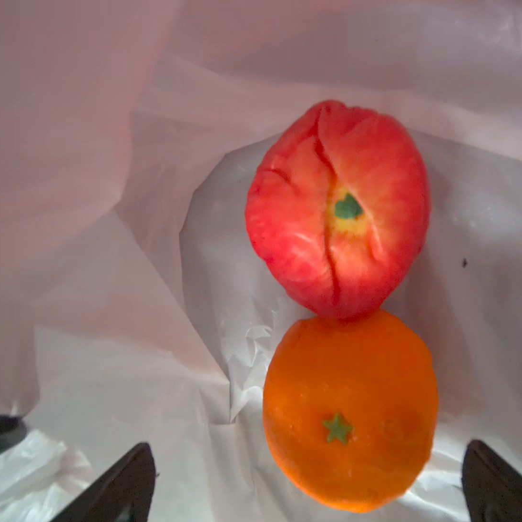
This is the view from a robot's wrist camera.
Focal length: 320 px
Does the orange fit in 4.3 in of space side to side? (Y/N)
Y
Let me know whether the red apple exceeds 5.8 in in width. (Y/N)
N
I want to know how far the orange @ x=349, y=396 is from the red apple @ x=340, y=195.
2.5 in
